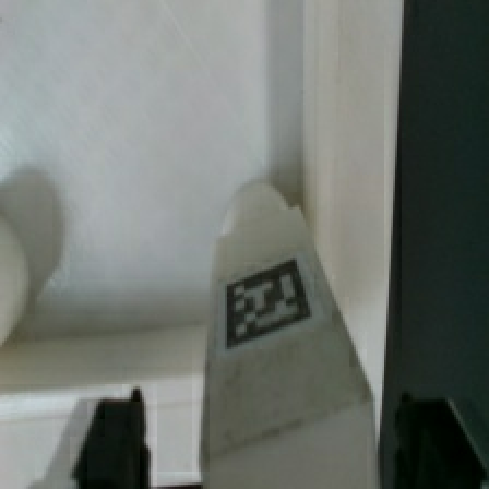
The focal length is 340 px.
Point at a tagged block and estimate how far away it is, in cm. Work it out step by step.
Position in the image: (273, 328)
Endpoints: (208, 348), (352, 348)
Apparent span = 352 − 208 = 144 px
Actual span ≈ 3.2 cm
Depth = focal length × actual span / apparent span = 340 × 3.2 / 144 = 7.6 cm
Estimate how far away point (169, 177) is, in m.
0.144
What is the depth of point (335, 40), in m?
0.112
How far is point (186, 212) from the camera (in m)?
0.147
